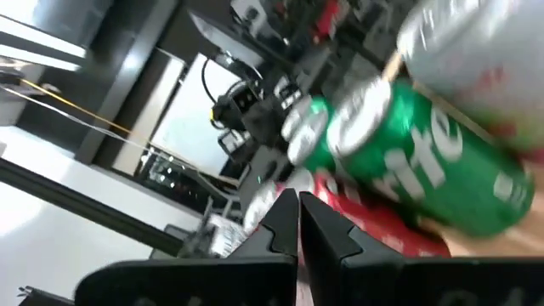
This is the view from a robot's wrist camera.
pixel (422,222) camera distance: 18.5cm
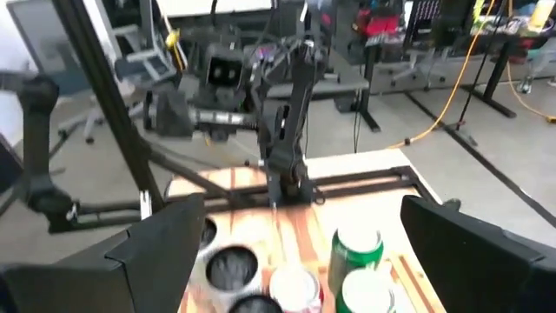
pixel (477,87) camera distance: 319.8cm
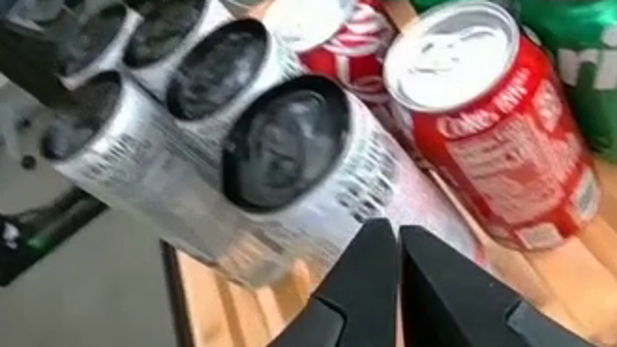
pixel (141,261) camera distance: 212.9cm
